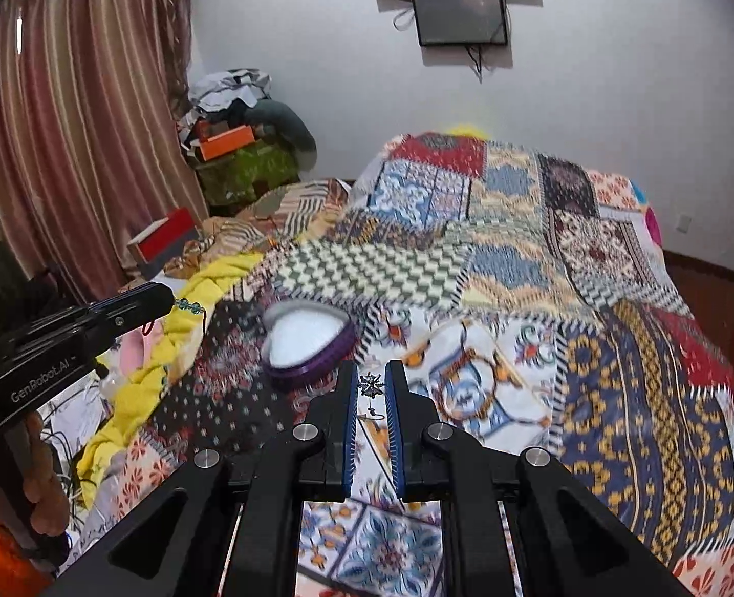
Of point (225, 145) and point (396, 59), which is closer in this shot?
point (396, 59)

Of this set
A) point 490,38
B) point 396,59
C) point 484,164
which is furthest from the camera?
point 396,59

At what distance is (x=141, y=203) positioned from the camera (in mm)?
1419

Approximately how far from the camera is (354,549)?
0.557 feet

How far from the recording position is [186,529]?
0.041 m

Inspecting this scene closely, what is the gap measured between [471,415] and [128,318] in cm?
26.3

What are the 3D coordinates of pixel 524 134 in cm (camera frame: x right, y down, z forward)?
(73.4, -75.7, 119.6)

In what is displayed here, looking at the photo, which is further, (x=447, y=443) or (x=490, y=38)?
(x=490, y=38)

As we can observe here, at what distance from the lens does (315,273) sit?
423mm

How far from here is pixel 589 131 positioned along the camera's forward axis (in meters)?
1.021

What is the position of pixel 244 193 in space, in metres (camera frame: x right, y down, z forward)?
(-0.643, -0.548, 1.516)

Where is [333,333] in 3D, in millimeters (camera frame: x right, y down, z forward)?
(-33, 35, 312)

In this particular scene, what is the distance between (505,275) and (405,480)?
0.357 meters

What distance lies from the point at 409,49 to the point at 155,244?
4.579ft

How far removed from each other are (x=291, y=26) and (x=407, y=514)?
1.966 metres

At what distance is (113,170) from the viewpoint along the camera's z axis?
1.212 metres

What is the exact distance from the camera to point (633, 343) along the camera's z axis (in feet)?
0.724

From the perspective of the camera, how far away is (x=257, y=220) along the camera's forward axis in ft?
3.557

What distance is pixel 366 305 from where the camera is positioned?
14.07 inches

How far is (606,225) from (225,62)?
218.0 centimetres

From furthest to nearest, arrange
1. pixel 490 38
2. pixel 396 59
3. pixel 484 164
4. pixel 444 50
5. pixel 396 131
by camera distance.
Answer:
pixel 396 131
pixel 396 59
pixel 444 50
pixel 490 38
pixel 484 164

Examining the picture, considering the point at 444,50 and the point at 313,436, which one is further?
the point at 444,50

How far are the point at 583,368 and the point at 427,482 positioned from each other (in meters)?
0.264
